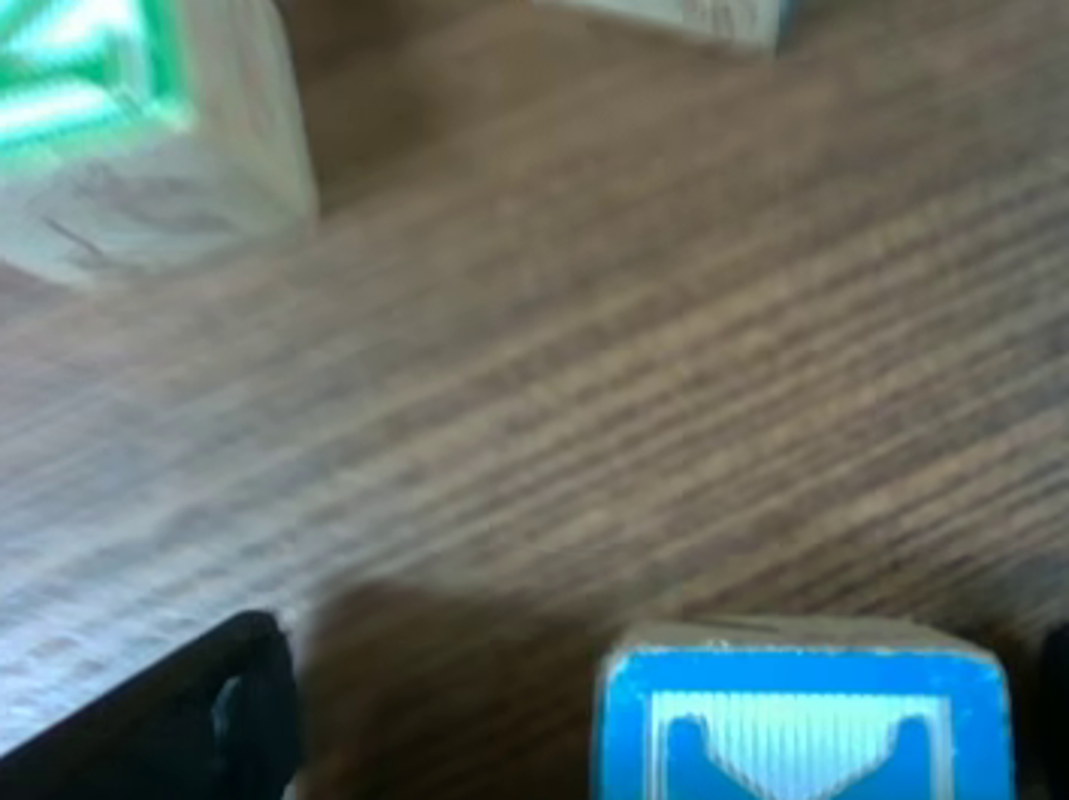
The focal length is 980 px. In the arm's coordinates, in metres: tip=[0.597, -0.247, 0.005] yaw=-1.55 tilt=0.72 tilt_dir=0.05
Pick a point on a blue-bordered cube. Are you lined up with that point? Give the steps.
Blue-bordered cube: pixel (798, 735)
Going straight down, the gripper lands at: (673, 663)
Error right in the picture ≈ 0.010 m
Error up in the picture ≈ -0.003 m
Picture right, in the arm's axes = (cos(yaw), sin(yaw)) = (cos(-1.55), sin(-1.55)) = (0.021, -1.000)
Picture up, in the arm's axes = (-sin(yaw), cos(yaw)) = (1.000, 0.021)
Move = error right · picture right + error up · picture up = 0.010 · (0.021, -1.000) + (-0.003) · (1.000, 0.021) = (-0.003, -0.010) m
Target = tip + move = (0.597, -0.247) + (-0.003, -0.010) = (0.594, -0.257) m
Length of the move = √((-0.003)² + (-0.010)²) = 0.010 m
Lined up (within 0.02 m)? 0.010 < 0.02, so yes
